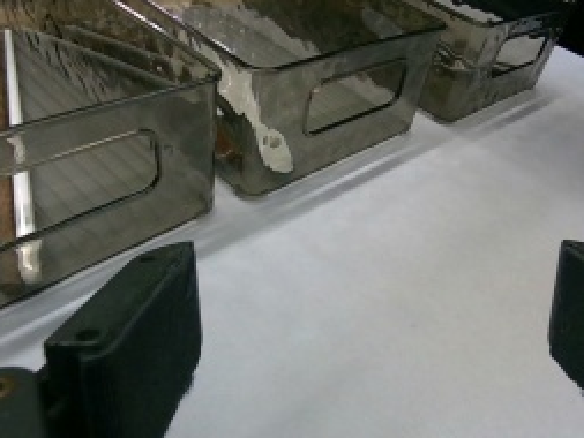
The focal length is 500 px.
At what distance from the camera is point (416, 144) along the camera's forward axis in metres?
0.344

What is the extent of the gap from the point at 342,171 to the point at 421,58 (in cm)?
8.5

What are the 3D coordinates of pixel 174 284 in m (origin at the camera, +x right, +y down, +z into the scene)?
(-0.020, 0.011, 0.088)

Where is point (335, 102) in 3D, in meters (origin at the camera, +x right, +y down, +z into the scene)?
(0.031, -0.081, 0.351)

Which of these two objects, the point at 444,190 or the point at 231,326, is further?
the point at 444,190

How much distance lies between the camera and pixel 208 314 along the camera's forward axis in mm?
217

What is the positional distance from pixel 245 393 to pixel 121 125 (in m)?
0.111

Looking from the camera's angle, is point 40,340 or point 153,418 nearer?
point 153,418

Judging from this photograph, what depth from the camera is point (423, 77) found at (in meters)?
0.319

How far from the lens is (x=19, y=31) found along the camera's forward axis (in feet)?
1.242

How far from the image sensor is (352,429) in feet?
0.601

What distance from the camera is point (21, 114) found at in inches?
12.03

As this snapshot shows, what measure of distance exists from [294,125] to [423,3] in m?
0.160

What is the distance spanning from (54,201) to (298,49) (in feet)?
0.845

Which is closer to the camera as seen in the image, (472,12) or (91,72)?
(91,72)

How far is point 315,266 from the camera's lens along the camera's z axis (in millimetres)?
245

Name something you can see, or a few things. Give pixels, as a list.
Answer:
- bin walls [68, 176]

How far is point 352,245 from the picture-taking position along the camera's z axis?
0.259 metres
